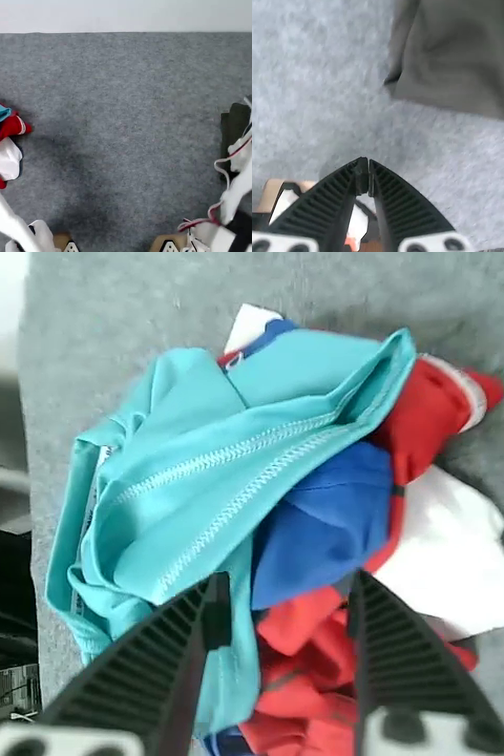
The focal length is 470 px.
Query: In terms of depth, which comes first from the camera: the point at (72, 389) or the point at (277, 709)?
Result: The point at (277, 709) is closest.
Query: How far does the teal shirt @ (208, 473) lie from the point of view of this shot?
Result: The teal shirt @ (208, 473) sits about 0.204 metres away.
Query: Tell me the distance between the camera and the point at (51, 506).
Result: Roughly 0.435 metres.
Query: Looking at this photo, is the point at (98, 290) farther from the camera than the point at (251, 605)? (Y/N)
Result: Y
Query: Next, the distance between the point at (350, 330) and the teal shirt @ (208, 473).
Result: I'd say 0.141 metres.
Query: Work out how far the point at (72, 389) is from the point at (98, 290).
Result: Straight line: 0.090 metres.
